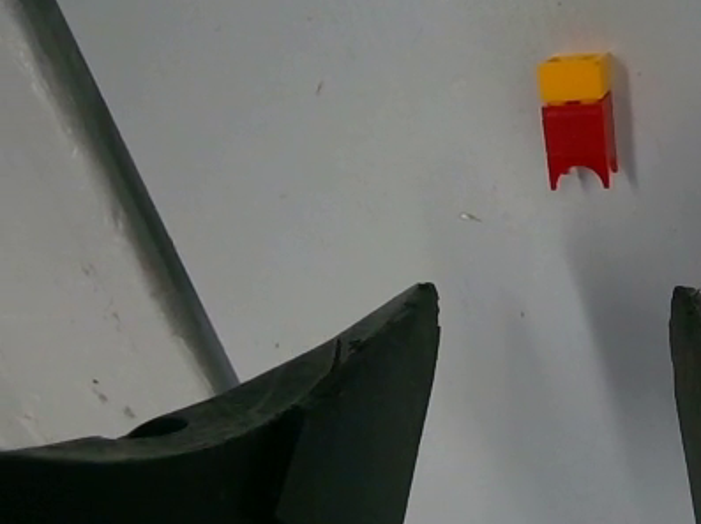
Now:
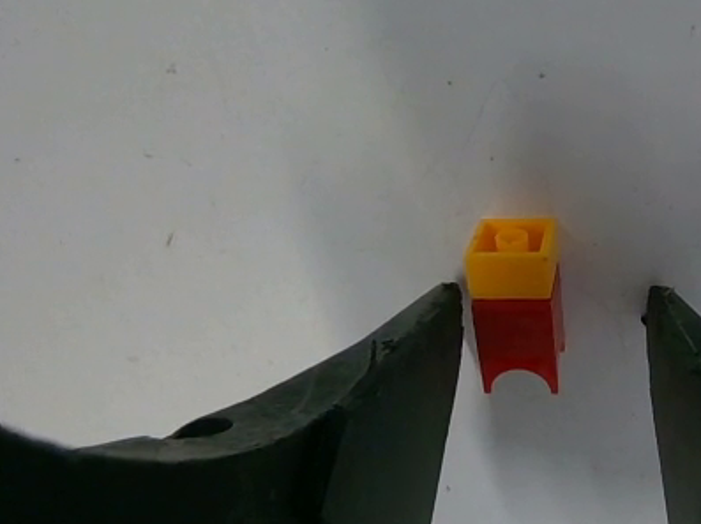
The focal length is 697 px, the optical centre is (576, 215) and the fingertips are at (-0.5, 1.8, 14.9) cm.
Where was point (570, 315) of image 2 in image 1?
[620, 131]
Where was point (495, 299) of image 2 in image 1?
[558, 103]
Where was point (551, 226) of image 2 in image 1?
[604, 50]
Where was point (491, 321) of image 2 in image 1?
[555, 127]
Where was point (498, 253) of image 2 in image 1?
[560, 64]
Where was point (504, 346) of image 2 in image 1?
[565, 147]
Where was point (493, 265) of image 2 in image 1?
[556, 70]
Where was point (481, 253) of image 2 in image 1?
[548, 65]
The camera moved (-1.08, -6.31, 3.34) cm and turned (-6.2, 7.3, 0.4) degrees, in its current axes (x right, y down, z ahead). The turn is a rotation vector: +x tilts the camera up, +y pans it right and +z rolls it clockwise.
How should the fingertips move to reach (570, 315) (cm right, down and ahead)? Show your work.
In image 1: (620, 131)
Lens distortion: small
Corrected for the turn = (620, 131) rotated by (6.2, -7.3, -0.4) degrees = (530, 53)
Shift in y = 53 - 315 = -262 px
Pixels from centre = 53 - 215 = -162 px
Depth = (focal length × move down - pixels from centre × move ahead) / shift = (697 × (-6.31) - (-162) × 3.34) / (-262) = (-4398.07 - (-541.08)) / (-262) = -3856.99 / (-262) = 14.7 cm
Right of the camera = (x - centre x) × depth / focal length = (570 - 576) × 14.7 / 697 = -0.1 cm
Down from the camera = (y - centre y) × depth / focal length = (315 - 215) × 14.7 / 697 = 2.1 cm
Offset = (right, down, depth) - fingertips = (-0.1, 2.1, 14.7) - (-0.5, 1.8, 14.9) = (0.4, 0.3, -0.2) cm
Between the fingers? yes
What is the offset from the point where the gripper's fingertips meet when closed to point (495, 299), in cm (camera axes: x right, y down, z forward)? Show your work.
In image 1: (558, 103)
Lens distortion: small
Corrected for the turn = (558, 103) rotated by (6.2, -7.3, -0.4) degrees = (466, 22)
Shift in y = 22 - 299 = -277 px
Pixels from centre = 22 - 215 = -193 px
Depth = (focal length × move down - pixels from centre × move ahead) / shift = (697 × (-6.31) - (-193) × 3.34) / (-277) = (-4398.07 - (-644.62)) / (-277) = -3753.45 / (-277) = 13.6 cm
Right of the camera = (x - centre x) × depth / focal length = (495 - 576) × 13.6 / 697 = -1.6 cm
Down from the camera = (y - centre y) × depth / focal length = (299 - 215) × 13.6 / 697 = 1.6 cm
Offset = (right, down, depth) - fingertips = (-1.6, 1.6, 13.6) - (-0.5, 1.8, 14.9) = (-1.1, -0.2, -1.3) cm
Between the fingers? maybe
